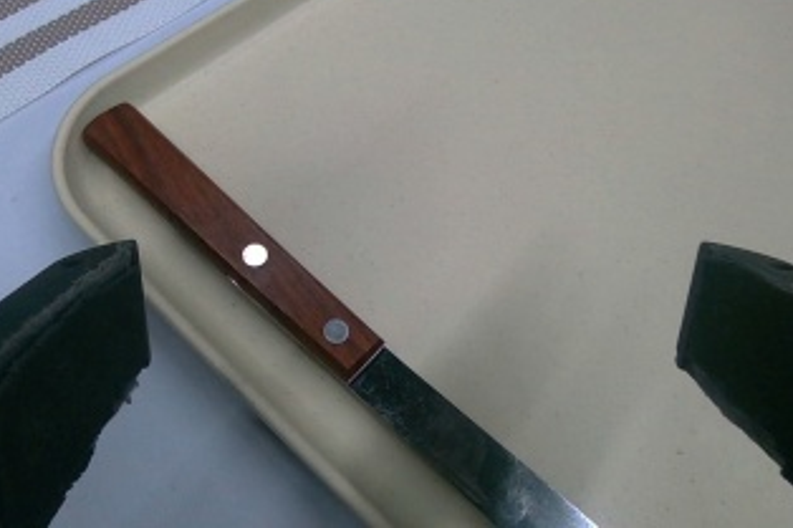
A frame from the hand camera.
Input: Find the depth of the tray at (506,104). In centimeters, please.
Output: The depth is 18.2 cm.
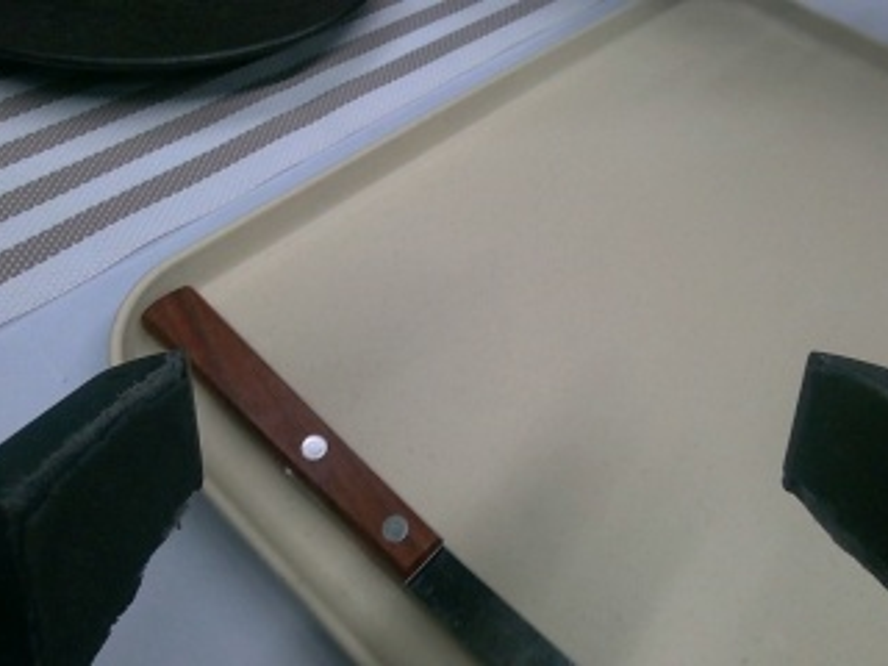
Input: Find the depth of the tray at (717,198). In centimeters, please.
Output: The depth is 23.8 cm.
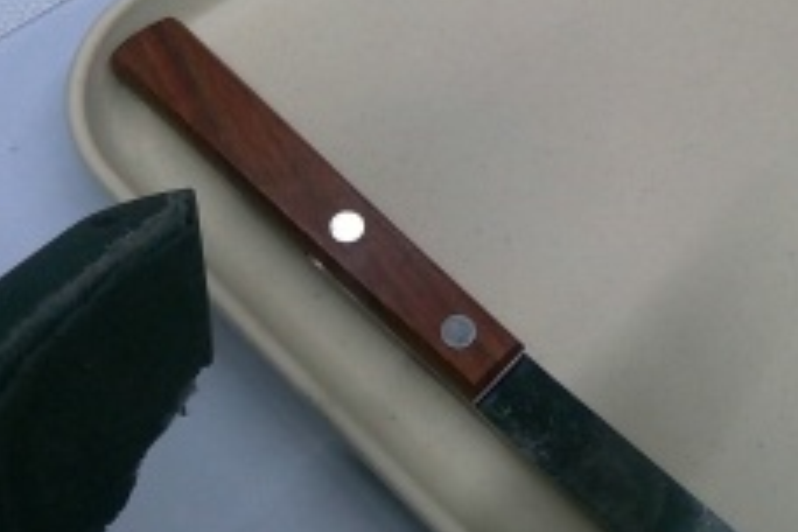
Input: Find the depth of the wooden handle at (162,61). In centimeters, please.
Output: The depth is 15.0 cm.
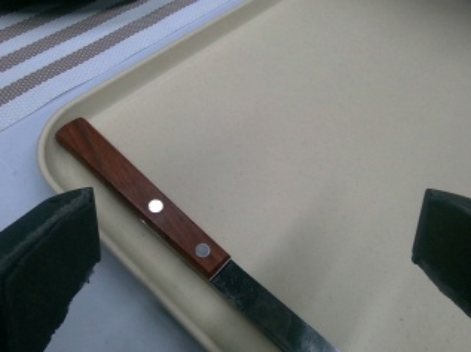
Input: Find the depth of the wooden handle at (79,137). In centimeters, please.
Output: The depth is 15.0 cm.
